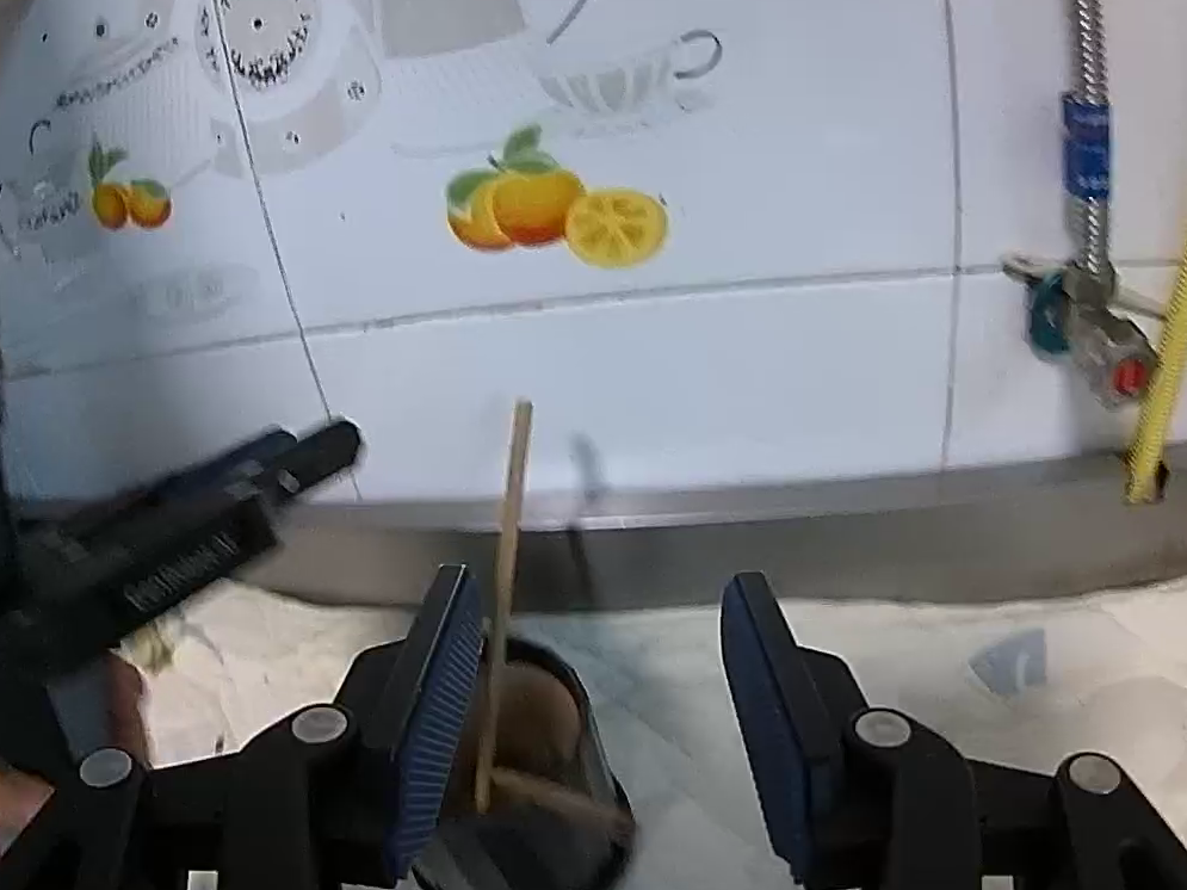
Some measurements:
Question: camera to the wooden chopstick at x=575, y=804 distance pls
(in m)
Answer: approximately 0.253 metres

